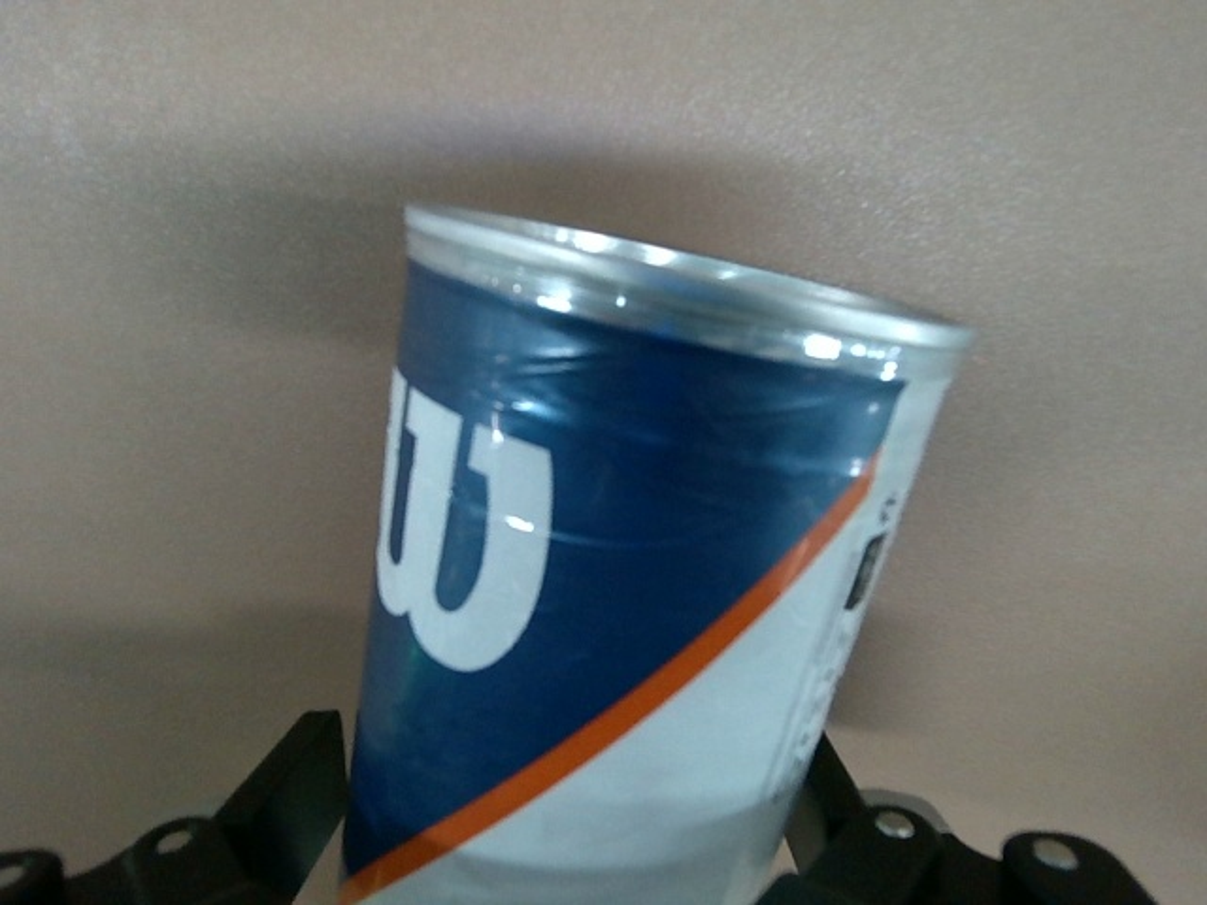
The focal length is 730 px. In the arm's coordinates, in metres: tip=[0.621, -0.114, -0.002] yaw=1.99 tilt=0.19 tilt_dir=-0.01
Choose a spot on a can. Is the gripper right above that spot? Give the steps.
Can: at (655, 447)
Going straight down, the gripper lands at: (560, 721)
Error right in the picture ≈ 0.022 m
Error up in the picture ≈ 0.078 m
Picture right, in the arm's axes = (cos(yaw), sin(yaw)) = (cos(1.99), sin(1.99)) = (-0.407, 0.913)
Picture up, in the arm's axes = (-sin(yaw), cos(yaw)) = (-0.913, -0.407)
Move = error right × picture right + error up × picture up = 0.022 × (-0.407, 0.913) + 0.078 × (-0.913, -0.407) = (-0.080, -0.012) m
Target = tip + move = (0.621, -0.114) + (-0.080, -0.012) = (0.541, -0.126) m
Length of the move = √((-0.080)² + (-0.012)²) = 0.081 m
Lined up (within 0.02 m)? 0.081 ≥ 0.02, so no
